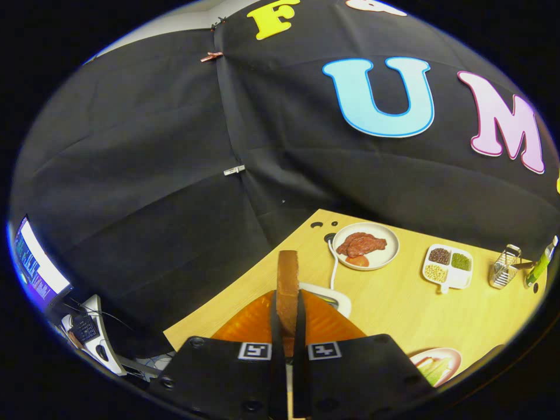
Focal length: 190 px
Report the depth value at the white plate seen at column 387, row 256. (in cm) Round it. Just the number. 48
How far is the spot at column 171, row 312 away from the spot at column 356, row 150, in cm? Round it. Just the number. 109
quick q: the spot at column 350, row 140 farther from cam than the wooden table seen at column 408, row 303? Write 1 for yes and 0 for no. 1
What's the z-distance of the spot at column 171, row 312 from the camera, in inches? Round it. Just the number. 26
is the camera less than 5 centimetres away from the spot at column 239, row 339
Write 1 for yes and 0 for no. 0
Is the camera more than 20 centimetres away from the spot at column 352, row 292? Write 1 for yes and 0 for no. 1
